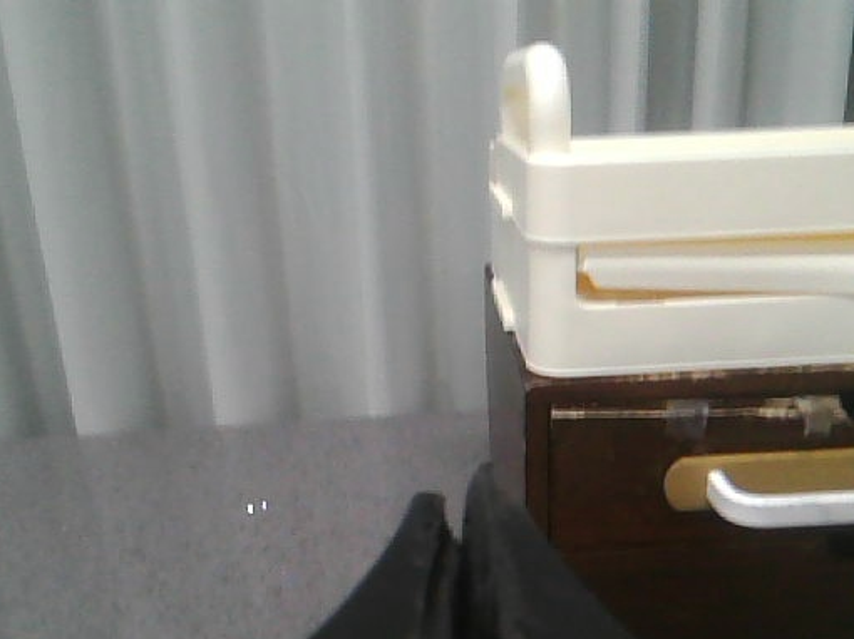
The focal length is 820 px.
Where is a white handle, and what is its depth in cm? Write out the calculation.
Position in the image: (536, 96)
Edges: (535, 44), (535, 151)
Apparent size = 151 - 44 = 107 px
True size ≈ 5.0 cm
Depth = focal length · true size / apparent size = 820 · 5.0 / 107 = 38.3 cm
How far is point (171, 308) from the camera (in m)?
0.806
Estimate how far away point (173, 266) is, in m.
0.790
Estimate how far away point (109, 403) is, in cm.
83.1
